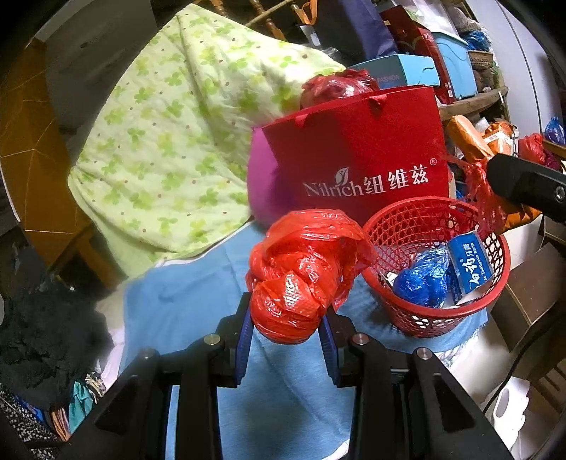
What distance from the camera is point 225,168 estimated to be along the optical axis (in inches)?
40.85

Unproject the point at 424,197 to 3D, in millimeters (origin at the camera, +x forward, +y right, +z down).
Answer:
(323, 254, -80)

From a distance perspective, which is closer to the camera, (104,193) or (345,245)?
(345,245)

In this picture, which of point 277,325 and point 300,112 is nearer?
point 277,325

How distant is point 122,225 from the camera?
879 millimetres

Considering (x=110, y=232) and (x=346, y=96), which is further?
(x=110, y=232)

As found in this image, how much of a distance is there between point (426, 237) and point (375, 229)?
0.125 metres

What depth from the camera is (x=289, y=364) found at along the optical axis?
0.330m

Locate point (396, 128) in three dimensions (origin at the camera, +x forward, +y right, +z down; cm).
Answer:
(27.6, 18.1, -18.0)

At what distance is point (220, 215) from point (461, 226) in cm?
94.4

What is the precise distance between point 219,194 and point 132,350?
0.803 metres

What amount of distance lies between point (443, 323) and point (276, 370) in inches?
10.84

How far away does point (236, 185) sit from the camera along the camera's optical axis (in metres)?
1.048

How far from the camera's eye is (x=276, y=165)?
57.7cm

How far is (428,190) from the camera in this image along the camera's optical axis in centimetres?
32.8

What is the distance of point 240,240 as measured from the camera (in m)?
0.822

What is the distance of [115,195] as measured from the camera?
35.13 inches

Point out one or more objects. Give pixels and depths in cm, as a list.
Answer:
- red basket (406,219): 34.8 cm
- crumpled red plastic bag (300,272): 9.2 cm
